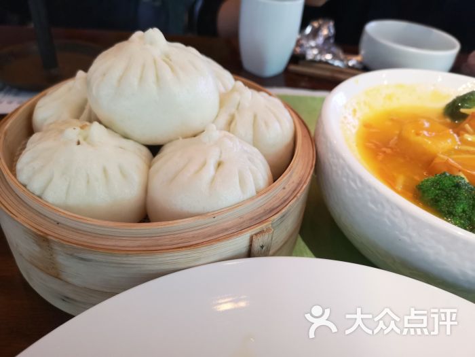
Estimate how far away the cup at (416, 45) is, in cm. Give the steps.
Edges: (359, 44), (461, 47)
Physical span ≈ 13.4 cm
Span in pixels = sqrt((461 - 359)^2 + (47 - 44)^2) = 102 px
Focal length ≈ 370 px
Distance = focal length * physical span / span in pixels = 370 * 13.4 / 102 = 48.6 cm
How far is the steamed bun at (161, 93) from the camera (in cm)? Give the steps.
Edges: (86, 86), (217, 86)
Physical span ≈ 7.8 cm
Span in pixels = 217 - 86 = 131 px
Distance = focal length * physical span / span in pixels = 370 * 7.8 / 131 = 22.0 cm
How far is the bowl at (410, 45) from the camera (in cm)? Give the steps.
Edges: (359, 44), (460, 46)
Physical span ≈ 13.3 cm
Span in pixels = sqrt((460 - 359)^2 + (46 - 44)^2) = 101 px
Distance = focal length * physical span / span in pixels = 370 * 13.3 / 101 = 48.7 cm
